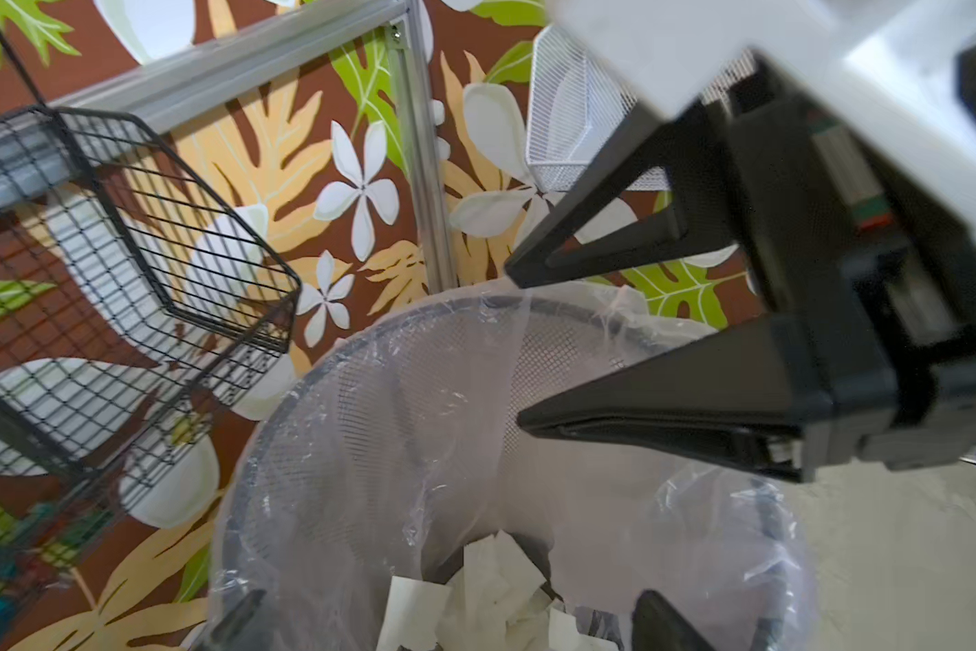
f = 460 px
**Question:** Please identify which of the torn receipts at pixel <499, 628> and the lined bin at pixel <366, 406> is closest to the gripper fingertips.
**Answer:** lined bin

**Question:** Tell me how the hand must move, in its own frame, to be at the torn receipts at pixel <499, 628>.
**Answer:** 1.5 inches right, 10.2 inches down, 6.9 inches forward

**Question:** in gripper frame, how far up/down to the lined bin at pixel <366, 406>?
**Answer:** 2.8 inches down

